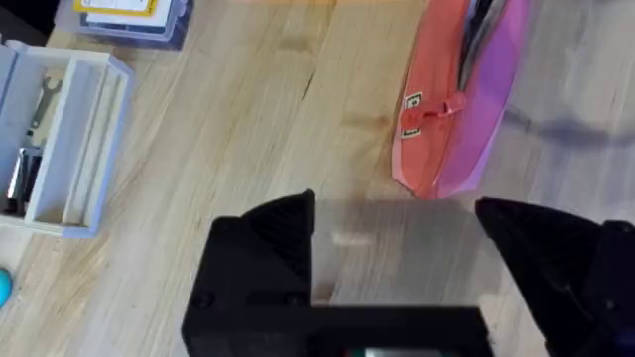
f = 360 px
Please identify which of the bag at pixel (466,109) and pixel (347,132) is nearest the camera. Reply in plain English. Comparing the bag at pixel (466,109) with pixel (347,132), the nearer to the camera is the bag at pixel (466,109).
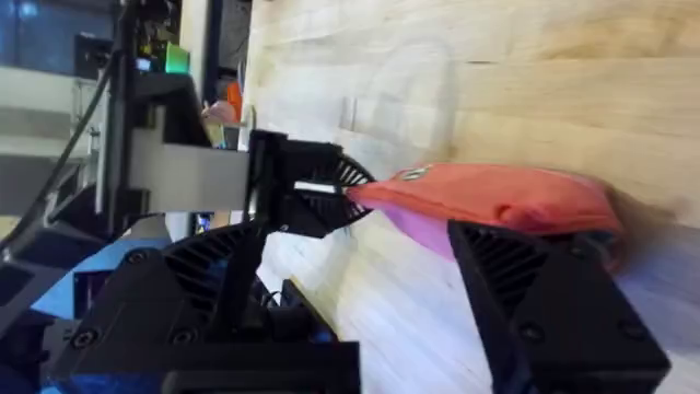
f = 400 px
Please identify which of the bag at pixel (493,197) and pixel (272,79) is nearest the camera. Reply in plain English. Comparing the bag at pixel (493,197) with pixel (272,79), the nearer to the camera is the bag at pixel (493,197).
